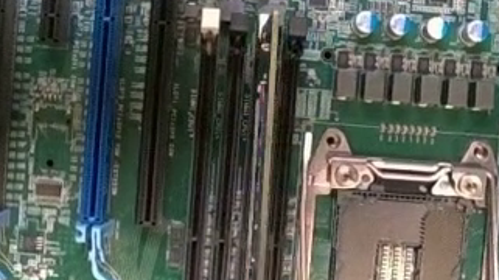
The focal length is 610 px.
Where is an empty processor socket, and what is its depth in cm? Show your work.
Pixel: (400, 249)
Edges: (336, 265), (459, 276)
Apparent size = √((459 − 336)² + (276 − 265)²) = 123 px
True size ≈ 4.7 cm
Depth = focal length × true size / apparent size = 610 × 4.7 / 123 = 23.3 cm
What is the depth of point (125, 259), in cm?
23.4
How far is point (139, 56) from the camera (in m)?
0.233
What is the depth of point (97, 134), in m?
0.224
